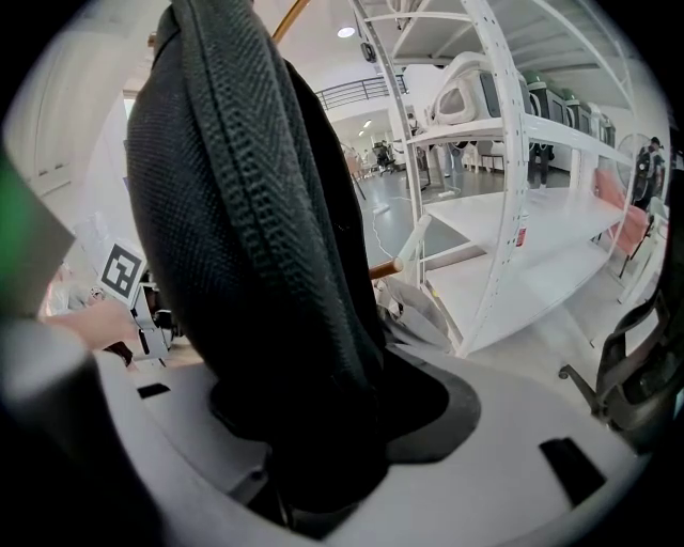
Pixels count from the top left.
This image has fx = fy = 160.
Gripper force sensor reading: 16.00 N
The white shelving @ (482, 213) from the spot at (375, 200), distance? Measure in cm. 216 centimetres
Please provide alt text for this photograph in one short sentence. A fisheye wrist-camera view of a bright indoor workspace, with a large dark item close to the camera and metal racking behind it.
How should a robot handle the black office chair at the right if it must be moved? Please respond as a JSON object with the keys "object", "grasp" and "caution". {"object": "black office chair", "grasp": "hold a firm part of the frame and push gently", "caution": "it may roll or swivel unexpectedly, so move it slowly"}
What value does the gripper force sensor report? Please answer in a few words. 16.00 N
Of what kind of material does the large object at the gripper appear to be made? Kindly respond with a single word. Fabric
How far from the camera would you say the white shelving @ (482, 213) is? Measure in cm. 58 centimetres
How far apart are the spot at (462, 265) and the spot at (451, 290) in real space, point to point? Measure in cm. 27 centimetres
